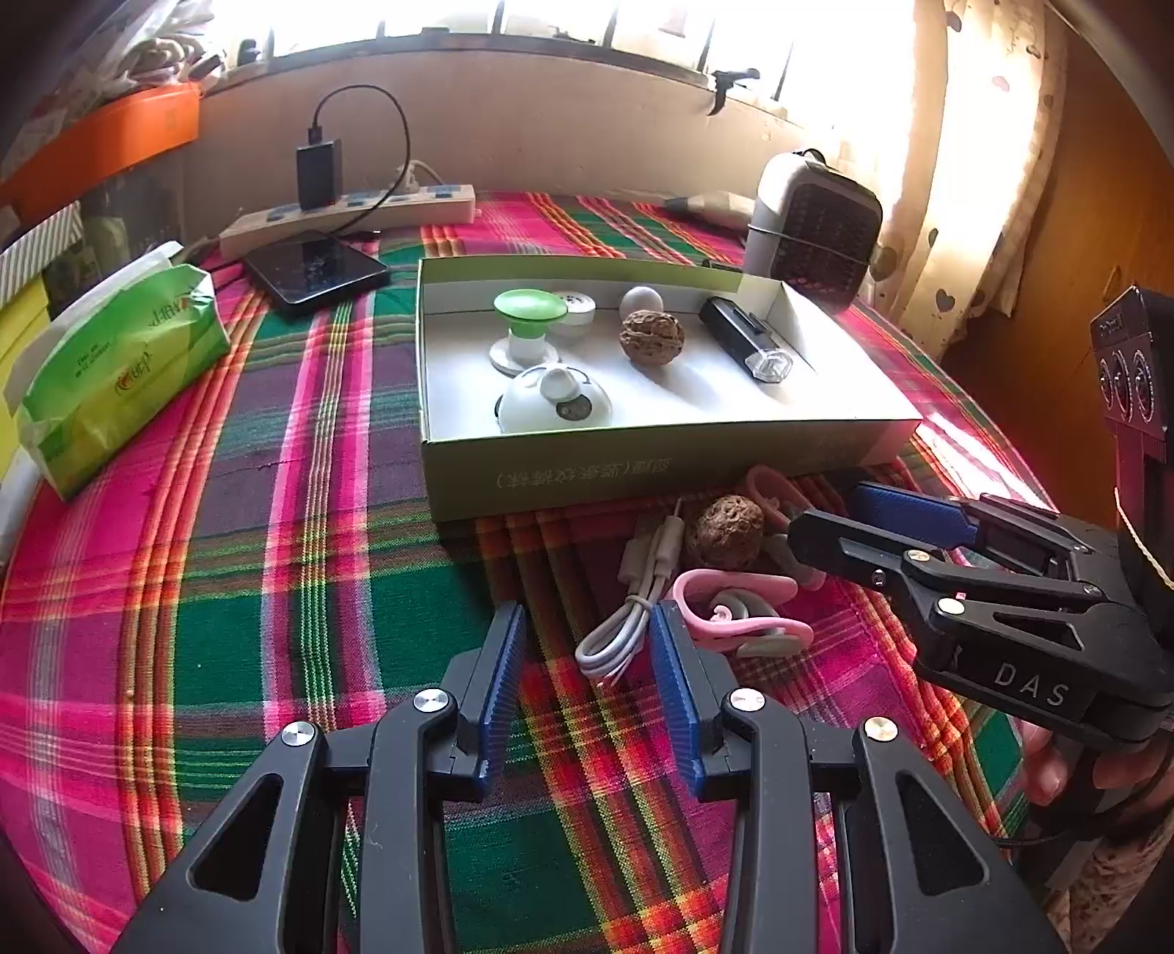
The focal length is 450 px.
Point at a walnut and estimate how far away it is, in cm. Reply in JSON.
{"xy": [654, 336], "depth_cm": 20.6}
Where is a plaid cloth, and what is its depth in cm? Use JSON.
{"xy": [254, 571], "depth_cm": 11.9}
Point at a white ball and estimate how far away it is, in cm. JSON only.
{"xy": [637, 299], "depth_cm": 23.0}
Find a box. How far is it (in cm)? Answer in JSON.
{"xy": [797, 432], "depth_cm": 16.4}
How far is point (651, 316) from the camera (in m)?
0.205
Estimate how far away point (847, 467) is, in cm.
19.9
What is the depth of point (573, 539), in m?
0.150
